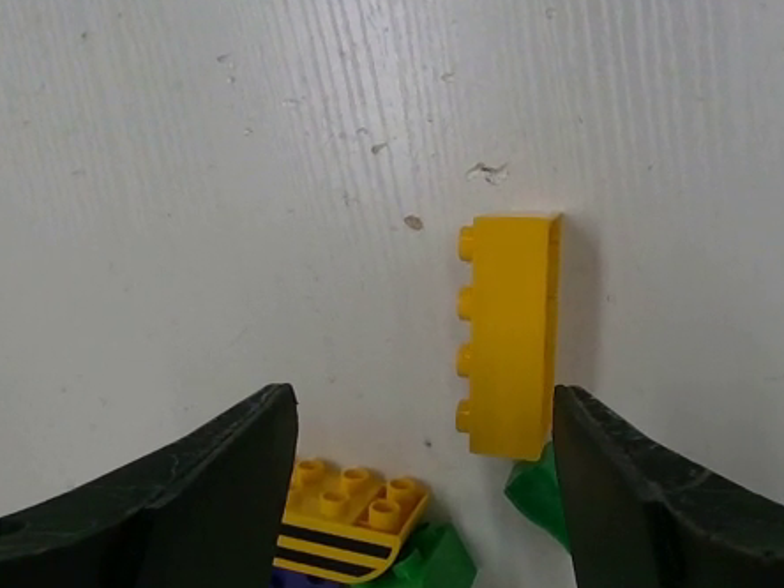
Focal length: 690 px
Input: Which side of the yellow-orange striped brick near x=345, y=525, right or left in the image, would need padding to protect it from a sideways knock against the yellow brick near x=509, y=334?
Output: right
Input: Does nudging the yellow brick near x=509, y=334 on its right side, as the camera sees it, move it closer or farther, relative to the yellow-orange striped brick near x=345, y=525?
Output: closer
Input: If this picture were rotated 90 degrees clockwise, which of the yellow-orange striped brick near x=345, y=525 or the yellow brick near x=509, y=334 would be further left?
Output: the yellow-orange striped brick
